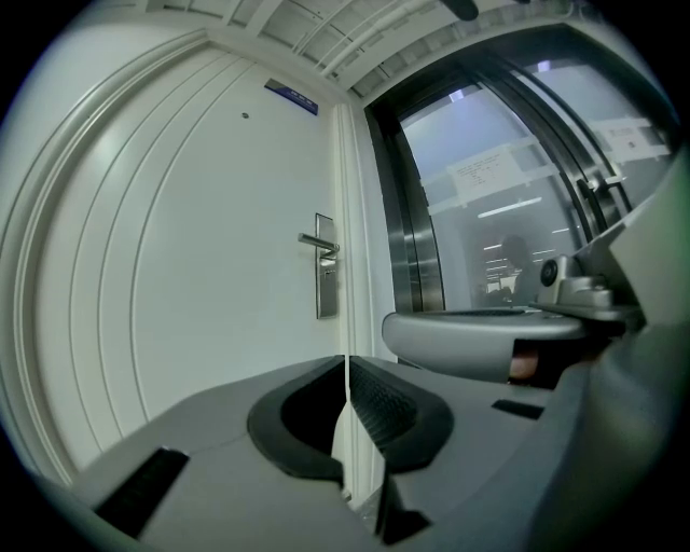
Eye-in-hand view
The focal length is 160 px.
[request] distance the lock plate at (328, 283) and the spot at (276, 246)
(in metres) Digits only.
[reply] 0.184
[request] Along the viewing direction, how far away is the lock plate at (328, 283) in metres? Digits only.
[reply] 0.489
[request] distance camera the spot at (294, 285)
(in metres) Digits only.
[reply] 0.421
[request] Give the depth of the spot at (276, 246) relative to the camera. (in metres) Digits only.
[reply] 0.401
[request] Which is more close to camera, the spot at (394, 344) or the spot at (321, 189)?
[reply] spot at (394, 344)
[request] How far away from the viewer does the spot at (299, 275) sit in metres? Digits only.
[reply] 0.436
[request] How far into the scene is the spot at (234, 370), counting from the camera in metres? Digits only.
[reply] 0.275
[request] What depth does the camera see the spot at (348, 305) at in metres? Digits only.
[reply] 0.509
